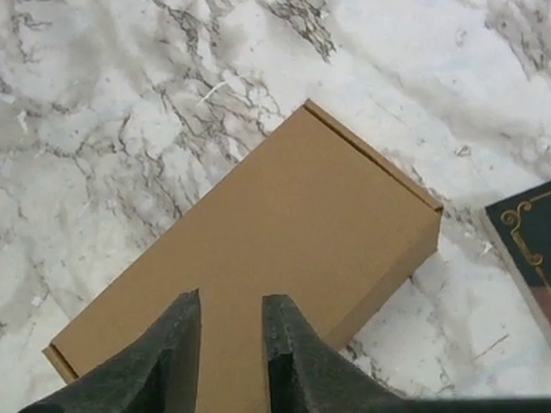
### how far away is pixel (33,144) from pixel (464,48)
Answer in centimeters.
Approximately 28.4 centimeters

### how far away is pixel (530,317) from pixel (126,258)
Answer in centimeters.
Approximately 22.4 centimeters

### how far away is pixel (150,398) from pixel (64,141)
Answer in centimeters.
Approximately 31.8 centimeters

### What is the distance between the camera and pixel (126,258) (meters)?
Approximately 0.326 meters

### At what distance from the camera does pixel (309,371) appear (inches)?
Approximately 3.5 inches

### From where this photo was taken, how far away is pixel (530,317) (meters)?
Approximately 0.284 meters

